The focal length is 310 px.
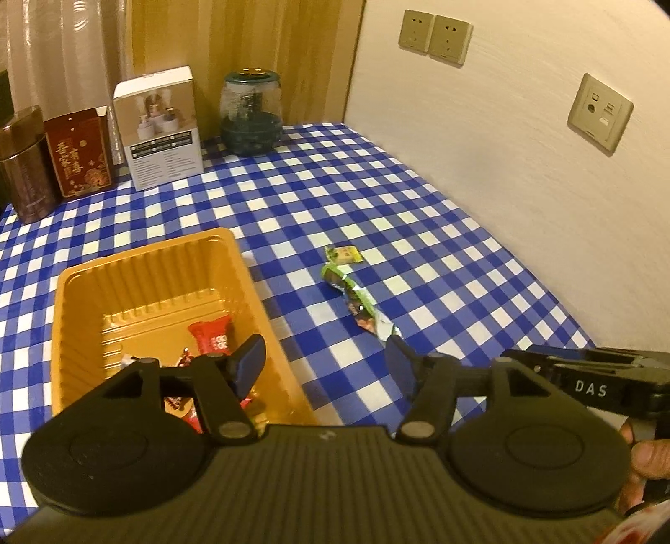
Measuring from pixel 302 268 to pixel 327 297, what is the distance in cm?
5.4

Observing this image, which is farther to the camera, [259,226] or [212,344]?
[259,226]

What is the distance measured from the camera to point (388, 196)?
54.4 centimetres

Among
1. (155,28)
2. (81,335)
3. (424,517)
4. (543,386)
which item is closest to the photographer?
(424,517)

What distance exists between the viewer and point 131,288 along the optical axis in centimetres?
30.5

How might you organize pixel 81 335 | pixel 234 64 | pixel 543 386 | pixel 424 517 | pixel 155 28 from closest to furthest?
pixel 424 517, pixel 543 386, pixel 81 335, pixel 155 28, pixel 234 64

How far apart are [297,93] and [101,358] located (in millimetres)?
661

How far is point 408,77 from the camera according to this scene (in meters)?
0.545

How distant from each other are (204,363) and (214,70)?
626 mm

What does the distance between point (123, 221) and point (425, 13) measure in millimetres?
659

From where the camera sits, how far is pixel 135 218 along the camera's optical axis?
1.403 ft

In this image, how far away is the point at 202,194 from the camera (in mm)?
482

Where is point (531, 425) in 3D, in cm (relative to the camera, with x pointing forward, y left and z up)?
(5.2, -4.6, -3.6)

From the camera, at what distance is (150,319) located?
31.3 cm

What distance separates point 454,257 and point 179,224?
0.419m

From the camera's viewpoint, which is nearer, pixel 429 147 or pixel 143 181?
pixel 143 181

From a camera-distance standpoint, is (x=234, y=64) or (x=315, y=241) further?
(x=234, y=64)

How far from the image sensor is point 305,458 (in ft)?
0.171

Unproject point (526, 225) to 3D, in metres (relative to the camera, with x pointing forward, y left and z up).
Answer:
(0.439, -0.331, 0.065)

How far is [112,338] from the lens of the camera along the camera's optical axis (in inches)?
11.22

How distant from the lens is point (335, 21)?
55.2 cm

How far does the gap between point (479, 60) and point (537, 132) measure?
16.0 centimetres

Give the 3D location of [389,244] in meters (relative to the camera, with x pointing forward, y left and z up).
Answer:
(0.451, -0.092, 0.030)
